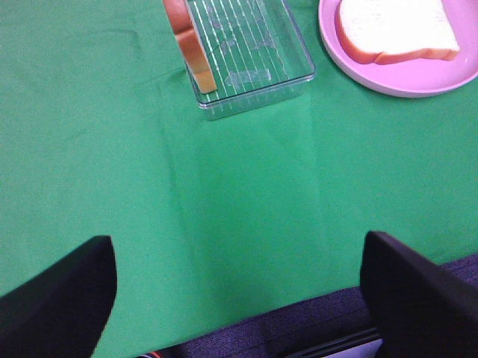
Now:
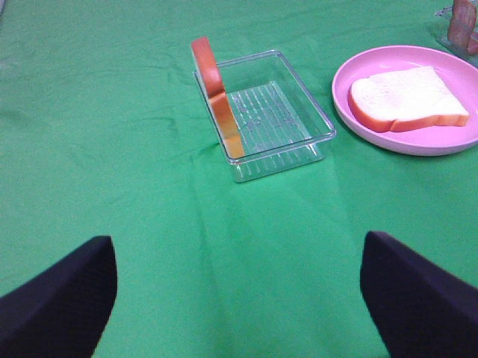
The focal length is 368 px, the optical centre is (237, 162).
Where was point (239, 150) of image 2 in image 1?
[210, 84]
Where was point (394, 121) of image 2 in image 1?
[380, 54]
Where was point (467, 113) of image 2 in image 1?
[458, 48]
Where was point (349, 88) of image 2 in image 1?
[337, 4]
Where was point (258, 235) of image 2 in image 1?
[227, 179]
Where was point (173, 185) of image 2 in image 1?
[140, 119]
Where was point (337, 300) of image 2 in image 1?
[298, 245]
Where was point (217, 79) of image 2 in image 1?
[184, 12]
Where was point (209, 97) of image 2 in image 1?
[176, 33]
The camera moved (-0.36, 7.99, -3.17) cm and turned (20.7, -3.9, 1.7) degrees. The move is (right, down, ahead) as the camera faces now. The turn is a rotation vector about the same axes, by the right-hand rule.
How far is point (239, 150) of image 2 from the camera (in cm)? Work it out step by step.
In image 1: (210, 84)
Lens distortion: small
Corrected for the turn = (210, 84) rotated by (-20.7, 3.9, -1.7) degrees = (235, 219)
Shift in y = 219 − 150 = 69 px
Pixels from centre = 219 − 162 = 57 px
Depth = (focal length × move down − pixels from centre × move ahead) / shift = (368 × 7.99 − 57 × (-3.17)) / 69 = (2940.32 − (-180.69)) / 69 = 3121.01 / 69 = 45.2 cm
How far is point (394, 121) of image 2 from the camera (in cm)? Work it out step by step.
In image 1: (380, 54)
Lens distortion: small
Corrected for the turn = (380, 54) rotated by (-20.7, 3.9, -1.7) degrees = (402, 184)
Shift in y = 184 − 121 = 63 px
Pixels from centre = 184 − 162 = 22 px
Depth = (focal length × move down − pixels from centre × move ahead) / shift = (368 × 7.99 − 22 × (-3.17)) / 63 = (2940.32 − (-69.74)) / 63 = 3010.06 / 63 = 47.8 cm
